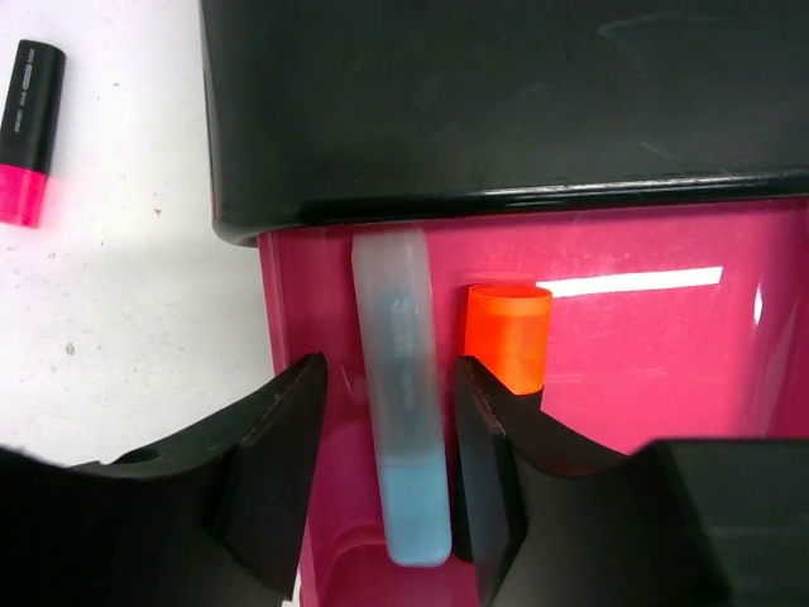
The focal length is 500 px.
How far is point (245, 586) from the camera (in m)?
0.08
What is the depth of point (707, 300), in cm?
16.0
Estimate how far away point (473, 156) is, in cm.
10.4
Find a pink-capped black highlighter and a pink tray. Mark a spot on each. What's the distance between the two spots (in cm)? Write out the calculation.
Pink-capped black highlighter: at (34, 89), depth: about 27.6 cm
Pink tray: at (680, 321), depth: about 16.2 cm
Difference across the image: about 32.8 cm
Depth difference = 27.6 - 16.2 = 11.4 cm
Distance = sqrt(difference across the image^2 + depth difference^2) = sqrt(32.8^2 + 11.4^2) = 34.7 cm
